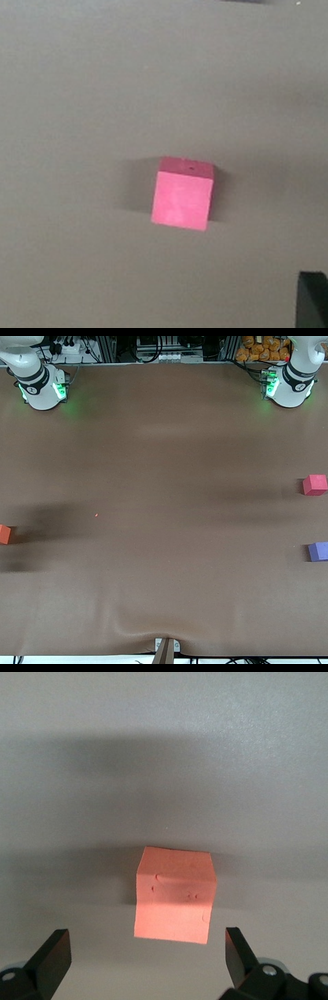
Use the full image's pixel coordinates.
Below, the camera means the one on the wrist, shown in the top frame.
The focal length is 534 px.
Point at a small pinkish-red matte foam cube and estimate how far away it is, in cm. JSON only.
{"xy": [181, 192], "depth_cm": 57.1}
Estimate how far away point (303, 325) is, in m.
0.150
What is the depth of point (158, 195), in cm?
57.3
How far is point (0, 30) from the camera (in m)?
0.611
